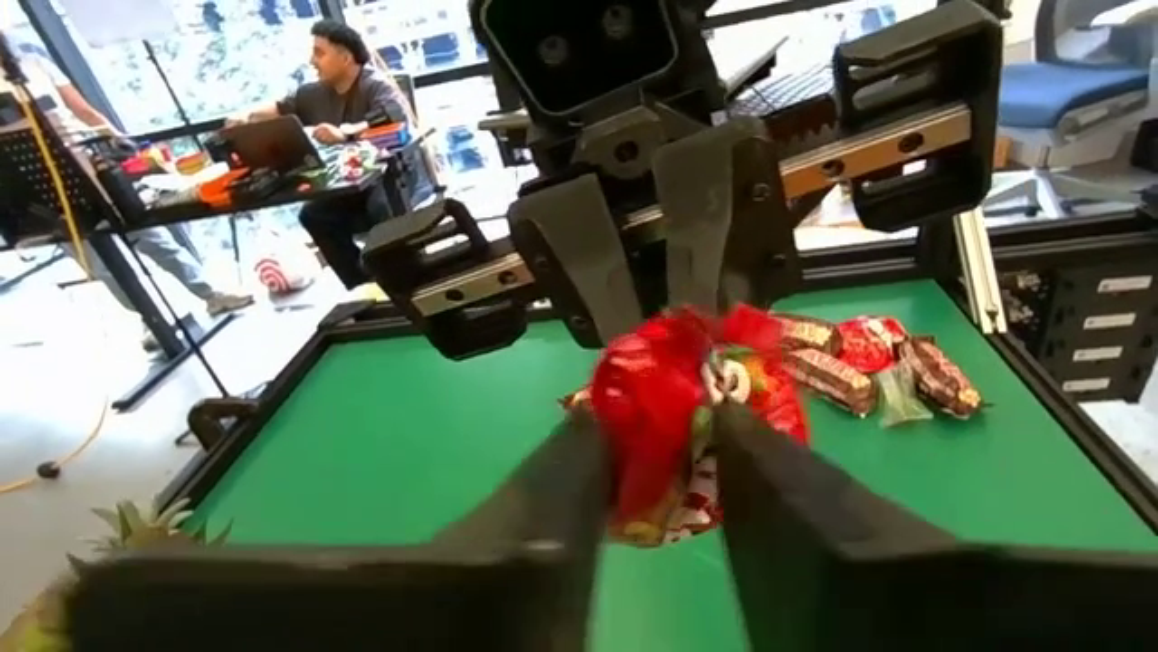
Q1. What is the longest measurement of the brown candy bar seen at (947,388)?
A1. 79 millimeters

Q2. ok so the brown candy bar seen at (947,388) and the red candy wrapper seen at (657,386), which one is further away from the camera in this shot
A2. the brown candy bar

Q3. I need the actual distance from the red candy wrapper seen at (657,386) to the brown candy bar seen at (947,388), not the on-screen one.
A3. 445 millimeters

